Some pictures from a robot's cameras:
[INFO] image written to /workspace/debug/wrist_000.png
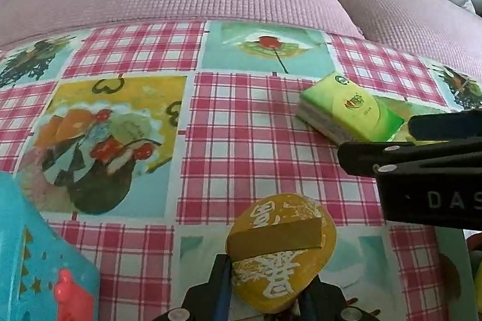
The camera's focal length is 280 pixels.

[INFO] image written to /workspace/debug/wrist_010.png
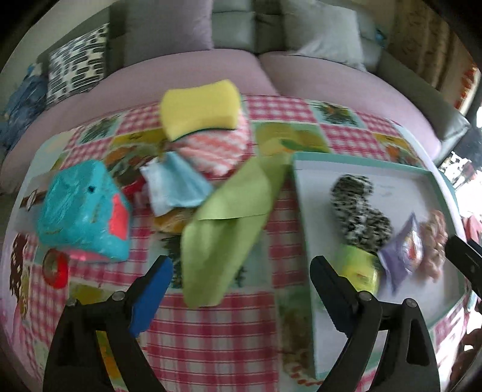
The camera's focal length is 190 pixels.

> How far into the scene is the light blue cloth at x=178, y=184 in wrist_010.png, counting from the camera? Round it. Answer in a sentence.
The light blue cloth at x=178, y=184 in wrist_010.png sits 7 inches from the camera.
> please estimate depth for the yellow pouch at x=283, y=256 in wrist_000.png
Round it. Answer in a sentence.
The camera is separated from the yellow pouch at x=283, y=256 in wrist_000.png by 4 inches.
